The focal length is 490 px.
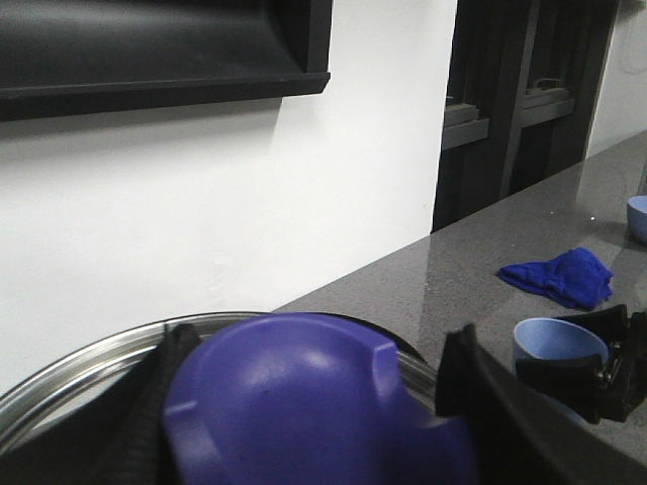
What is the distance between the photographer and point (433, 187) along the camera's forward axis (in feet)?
2.95

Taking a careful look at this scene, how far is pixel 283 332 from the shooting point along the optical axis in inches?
4.07

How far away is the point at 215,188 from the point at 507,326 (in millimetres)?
425

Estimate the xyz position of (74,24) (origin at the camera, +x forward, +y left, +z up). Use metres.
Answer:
(0.379, 0.189, 0.148)

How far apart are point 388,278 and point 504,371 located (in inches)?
27.33

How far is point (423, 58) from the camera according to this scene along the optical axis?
2.547ft

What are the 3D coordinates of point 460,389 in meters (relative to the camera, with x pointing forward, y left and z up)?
(0.093, -0.025, -0.032)

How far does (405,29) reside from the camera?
726mm

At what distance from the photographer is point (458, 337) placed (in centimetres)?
9.8

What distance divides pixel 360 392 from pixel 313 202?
0.59 metres

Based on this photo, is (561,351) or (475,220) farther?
(475,220)

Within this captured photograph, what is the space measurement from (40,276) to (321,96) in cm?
38.1

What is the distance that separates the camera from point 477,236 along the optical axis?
93.4cm

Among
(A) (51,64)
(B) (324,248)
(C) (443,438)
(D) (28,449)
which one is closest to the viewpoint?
(D) (28,449)

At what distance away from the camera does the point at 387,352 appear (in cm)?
10.0

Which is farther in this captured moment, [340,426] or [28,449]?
[340,426]

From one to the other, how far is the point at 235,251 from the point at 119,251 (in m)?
0.14

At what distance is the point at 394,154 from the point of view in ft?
2.60

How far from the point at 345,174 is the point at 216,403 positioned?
25.19 inches

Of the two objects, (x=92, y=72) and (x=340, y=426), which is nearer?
(x=340, y=426)

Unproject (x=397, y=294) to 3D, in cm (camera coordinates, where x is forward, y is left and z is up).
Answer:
(73.2, -10.8, -11.0)

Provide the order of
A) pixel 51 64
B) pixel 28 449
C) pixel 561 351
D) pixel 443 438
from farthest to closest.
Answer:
pixel 561 351 → pixel 51 64 → pixel 443 438 → pixel 28 449

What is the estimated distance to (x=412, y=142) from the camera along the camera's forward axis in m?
0.82
